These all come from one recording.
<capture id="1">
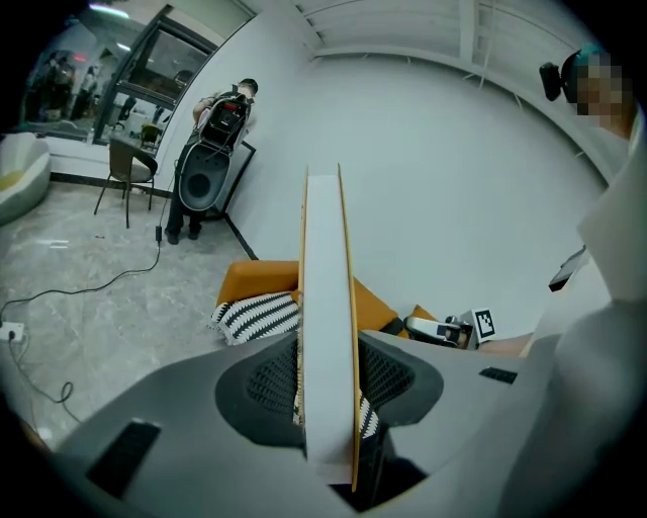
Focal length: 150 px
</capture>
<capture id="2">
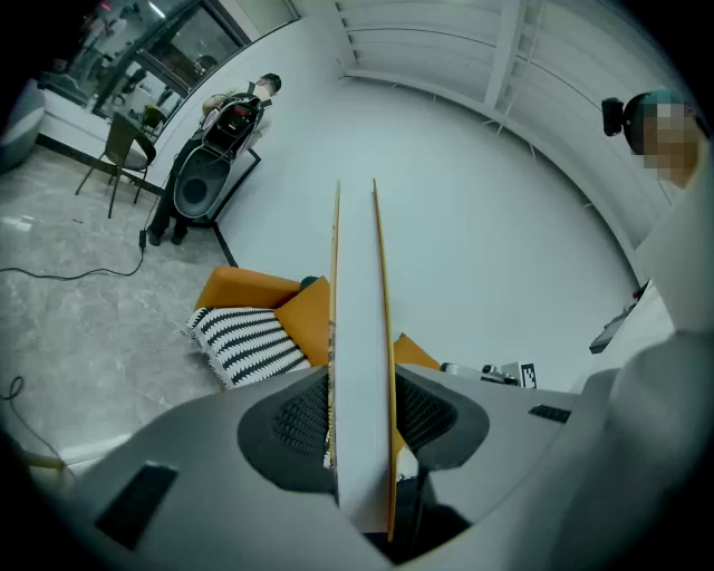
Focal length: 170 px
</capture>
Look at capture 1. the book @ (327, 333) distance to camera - 7.9 centimeters
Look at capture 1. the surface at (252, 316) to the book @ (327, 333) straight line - 67.2 centimeters
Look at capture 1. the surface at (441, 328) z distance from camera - 22.5 centimeters
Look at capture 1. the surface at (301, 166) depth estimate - 129.9 centimeters
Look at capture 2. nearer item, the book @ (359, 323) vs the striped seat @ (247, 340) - the book
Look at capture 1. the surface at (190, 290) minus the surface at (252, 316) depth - 21.5 centimeters
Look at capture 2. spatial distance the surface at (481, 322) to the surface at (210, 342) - 145.9 centimeters
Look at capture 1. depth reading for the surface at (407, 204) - 91.1 centimeters
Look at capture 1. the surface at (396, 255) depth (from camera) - 94.1 centimeters
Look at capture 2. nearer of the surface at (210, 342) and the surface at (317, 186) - the surface at (210, 342)
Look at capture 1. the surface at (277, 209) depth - 140.4 centimeters
